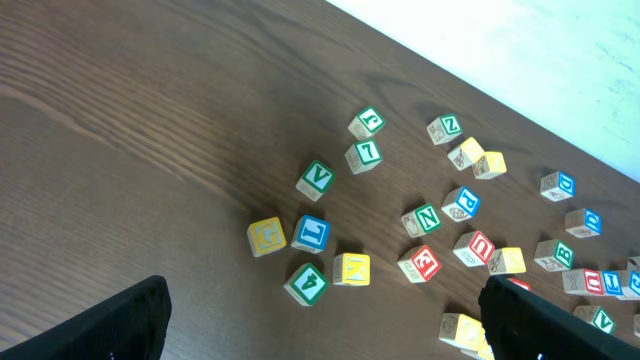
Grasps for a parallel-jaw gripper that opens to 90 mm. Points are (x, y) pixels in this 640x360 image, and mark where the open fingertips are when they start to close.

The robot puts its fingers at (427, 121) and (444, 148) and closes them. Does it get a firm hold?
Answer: Yes

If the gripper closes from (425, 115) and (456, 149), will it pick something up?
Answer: No

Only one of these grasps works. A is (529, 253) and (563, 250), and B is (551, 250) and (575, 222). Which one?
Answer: A

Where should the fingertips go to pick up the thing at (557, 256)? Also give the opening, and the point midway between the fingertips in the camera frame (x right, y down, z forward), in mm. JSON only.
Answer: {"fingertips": [[547, 284], [549, 231]], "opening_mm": 77, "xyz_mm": [312, 106, 445]}

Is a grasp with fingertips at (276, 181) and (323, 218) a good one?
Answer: No

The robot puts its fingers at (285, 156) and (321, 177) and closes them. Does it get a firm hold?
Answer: No

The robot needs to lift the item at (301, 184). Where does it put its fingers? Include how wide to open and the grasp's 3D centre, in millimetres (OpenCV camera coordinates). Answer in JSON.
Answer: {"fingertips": [[295, 169], [331, 197]], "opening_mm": 53, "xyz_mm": [-11, 4, 377]}

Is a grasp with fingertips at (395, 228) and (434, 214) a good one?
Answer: Yes

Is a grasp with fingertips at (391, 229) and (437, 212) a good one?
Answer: Yes

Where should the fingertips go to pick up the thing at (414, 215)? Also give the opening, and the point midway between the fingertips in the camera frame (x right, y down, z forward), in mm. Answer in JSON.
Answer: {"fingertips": [[396, 203], [435, 243]], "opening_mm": 68, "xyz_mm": [115, 53, 400]}

